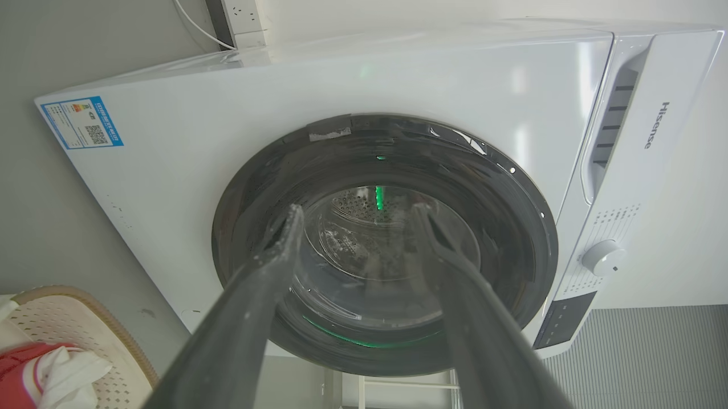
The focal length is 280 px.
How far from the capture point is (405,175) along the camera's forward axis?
1.061 ft

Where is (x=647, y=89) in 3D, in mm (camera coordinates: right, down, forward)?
(328, -133, 302)

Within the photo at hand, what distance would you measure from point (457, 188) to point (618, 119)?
0.709ft

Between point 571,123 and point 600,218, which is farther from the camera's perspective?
point 600,218

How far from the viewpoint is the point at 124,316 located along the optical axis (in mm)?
498

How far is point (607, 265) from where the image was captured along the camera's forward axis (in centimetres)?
42.5

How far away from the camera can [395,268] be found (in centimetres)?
49.1

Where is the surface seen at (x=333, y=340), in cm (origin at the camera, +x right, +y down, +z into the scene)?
(-5.5, 24.3, 50.6)

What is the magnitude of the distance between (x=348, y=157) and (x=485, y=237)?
0.209 metres

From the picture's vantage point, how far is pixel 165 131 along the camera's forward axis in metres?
0.359

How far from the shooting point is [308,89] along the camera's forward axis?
1.003ft

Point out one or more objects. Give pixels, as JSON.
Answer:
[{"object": "basket", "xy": [50, 313]}]

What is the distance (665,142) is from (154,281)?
2.807 feet

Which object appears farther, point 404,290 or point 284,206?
point 404,290

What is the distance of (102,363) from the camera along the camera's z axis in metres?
0.362

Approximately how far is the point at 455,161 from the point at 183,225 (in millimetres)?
421

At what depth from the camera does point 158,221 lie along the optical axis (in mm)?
448
